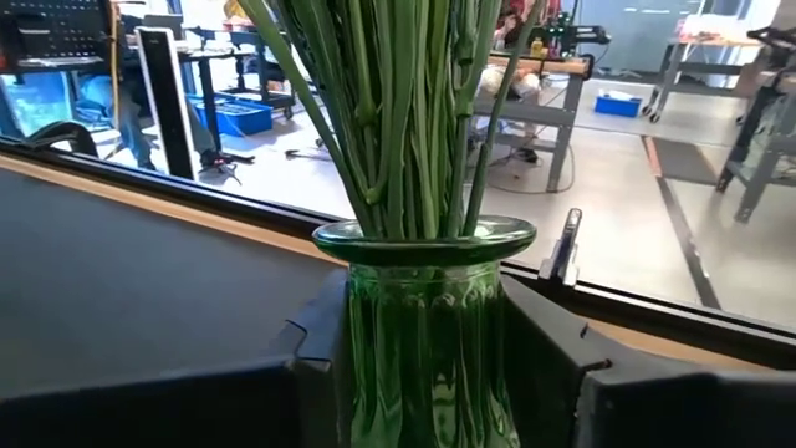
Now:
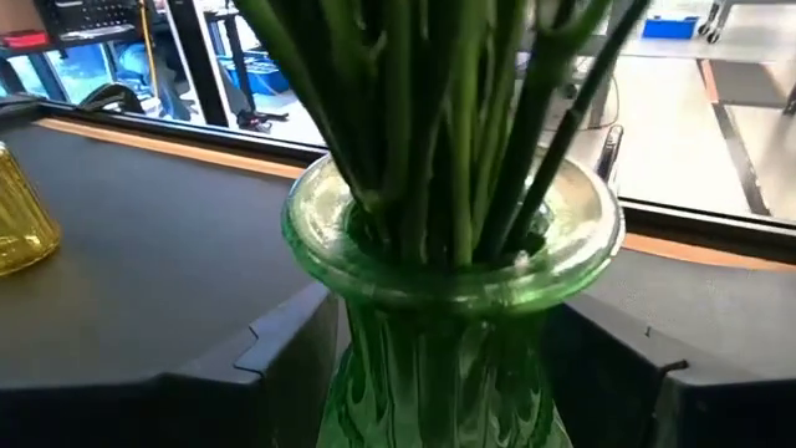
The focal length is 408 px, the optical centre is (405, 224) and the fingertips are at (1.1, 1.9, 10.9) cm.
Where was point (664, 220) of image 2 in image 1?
[619, 307]
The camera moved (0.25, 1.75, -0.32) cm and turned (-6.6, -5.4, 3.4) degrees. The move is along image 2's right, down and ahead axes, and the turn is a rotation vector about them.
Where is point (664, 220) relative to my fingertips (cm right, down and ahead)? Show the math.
Same point in image 1: (619, 307)
Lens distortion: small
Without the rotation = (619, 307) rotated by (6.6, 5.4, -3.4) degrees = (670, 248)
Disparity in y = 248 − 220 = 28 px
Pixels from centre = 248 − 224 = 24 px
Depth = (focal length × move down − pixels from centre × move ahead) ÷ disparity = (408 × 1.75 − 24 × (-0.32)) ÷ 28 = (714 − (-7.68)) ÷ 28 = 721.68 ÷ 28 = 25.8 cm
Right of the camera = (x − centre x) × depth ÷ focal length = (664 − 405) × 25.8 ÷ 408 = 16.4 cm
Down from the camera = (y − centre y) × depth ÷ focal length = (220 − 224) × 25.8 ÷ 408 = -0.3 cm
Offset = (right, down, depth) − fingertips = (16.4, -0.3, 25.8) − (1.1, 1.9, 10.9) = (15.3, -2.2, 14.9) cm
Between the fingers? no
